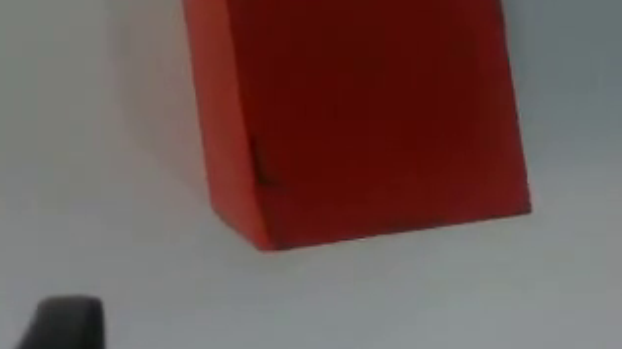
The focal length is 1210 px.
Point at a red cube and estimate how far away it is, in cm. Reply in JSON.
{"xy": [358, 109], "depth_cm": 20.7}
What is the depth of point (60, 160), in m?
0.252
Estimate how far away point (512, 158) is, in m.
0.208
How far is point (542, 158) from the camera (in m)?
0.262
